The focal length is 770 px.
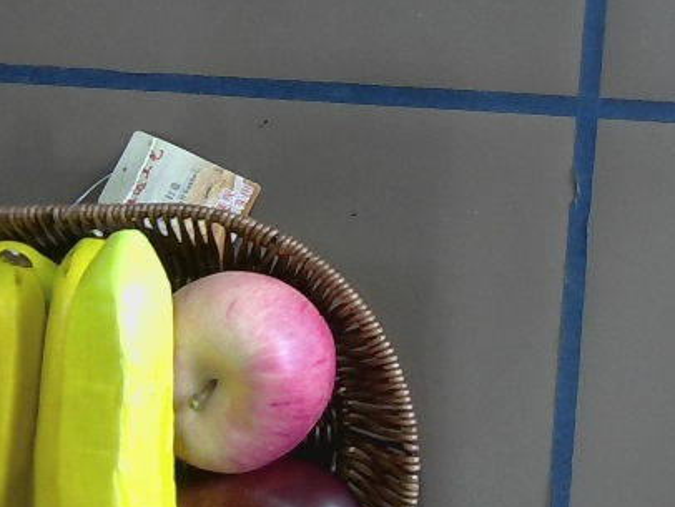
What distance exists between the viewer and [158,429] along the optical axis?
298 mm

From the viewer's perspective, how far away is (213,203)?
39.1cm

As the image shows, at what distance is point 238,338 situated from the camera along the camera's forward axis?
0.309m

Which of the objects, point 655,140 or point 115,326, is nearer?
point 115,326

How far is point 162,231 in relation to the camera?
1.208 ft

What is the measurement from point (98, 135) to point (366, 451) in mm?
210

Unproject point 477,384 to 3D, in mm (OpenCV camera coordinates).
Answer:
(69, 64, 375)

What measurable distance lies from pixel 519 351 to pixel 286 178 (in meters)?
0.143

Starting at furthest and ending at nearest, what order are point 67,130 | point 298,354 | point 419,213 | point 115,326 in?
point 67,130
point 419,213
point 298,354
point 115,326

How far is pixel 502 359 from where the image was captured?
372 mm

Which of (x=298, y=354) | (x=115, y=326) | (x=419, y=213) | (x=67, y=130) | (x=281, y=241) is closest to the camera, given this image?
(x=115, y=326)

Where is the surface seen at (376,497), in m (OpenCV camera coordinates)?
(0.018, 0.111, 0.357)

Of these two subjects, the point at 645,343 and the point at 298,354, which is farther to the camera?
the point at 645,343

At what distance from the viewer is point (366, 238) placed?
38.3 centimetres

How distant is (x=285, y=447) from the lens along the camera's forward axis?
32.8 cm

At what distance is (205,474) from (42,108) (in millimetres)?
208

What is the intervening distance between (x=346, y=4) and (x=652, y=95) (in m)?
0.156

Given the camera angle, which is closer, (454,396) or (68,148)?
(454,396)

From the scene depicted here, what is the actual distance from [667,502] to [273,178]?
24.7 centimetres

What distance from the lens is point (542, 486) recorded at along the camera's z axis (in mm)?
371

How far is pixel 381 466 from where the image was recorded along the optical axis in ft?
1.165

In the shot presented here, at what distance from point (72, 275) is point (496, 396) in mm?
201

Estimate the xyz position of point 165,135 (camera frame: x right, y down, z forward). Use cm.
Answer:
(-8.7, -6.1, 40.1)
